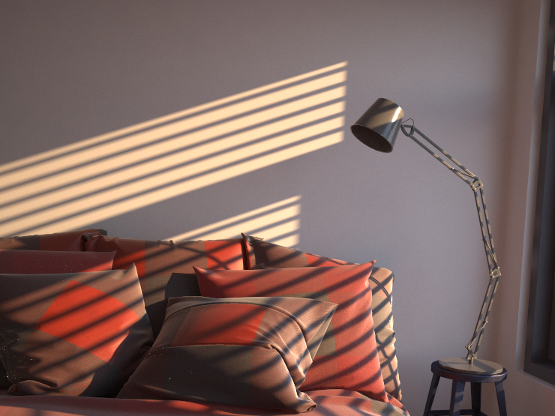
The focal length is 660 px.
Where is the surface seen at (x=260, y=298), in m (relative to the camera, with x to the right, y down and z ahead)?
(-0.06, 0.32, 2.36)

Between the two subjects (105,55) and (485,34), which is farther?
(485,34)

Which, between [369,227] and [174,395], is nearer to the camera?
[174,395]

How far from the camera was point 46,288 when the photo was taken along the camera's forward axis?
7.60 ft

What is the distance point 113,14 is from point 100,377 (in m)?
1.67

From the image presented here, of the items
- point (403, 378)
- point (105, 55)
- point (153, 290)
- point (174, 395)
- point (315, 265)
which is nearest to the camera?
point (174, 395)

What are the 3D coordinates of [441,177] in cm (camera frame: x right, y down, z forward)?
(81, -15, 329)

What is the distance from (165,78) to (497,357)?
2.13m

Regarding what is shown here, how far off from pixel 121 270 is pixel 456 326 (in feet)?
5.57

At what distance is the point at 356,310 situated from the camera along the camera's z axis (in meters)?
2.53

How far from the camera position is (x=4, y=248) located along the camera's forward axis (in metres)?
2.71

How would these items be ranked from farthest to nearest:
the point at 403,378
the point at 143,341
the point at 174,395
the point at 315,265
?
the point at 403,378
the point at 315,265
the point at 143,341
the point at 174,395

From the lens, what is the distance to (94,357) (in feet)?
7.14

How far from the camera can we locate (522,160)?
323cm

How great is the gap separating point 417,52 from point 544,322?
4.74 ft

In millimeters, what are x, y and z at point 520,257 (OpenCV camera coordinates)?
(1183, 239, 3174)

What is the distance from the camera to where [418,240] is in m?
3.27

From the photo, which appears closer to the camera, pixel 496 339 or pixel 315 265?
pixel 315 265

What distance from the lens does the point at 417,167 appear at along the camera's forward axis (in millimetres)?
3272

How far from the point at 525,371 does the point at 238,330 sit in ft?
5.64

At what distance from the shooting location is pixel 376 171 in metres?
3.24

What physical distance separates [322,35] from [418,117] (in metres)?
0.60

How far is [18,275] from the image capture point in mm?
2338
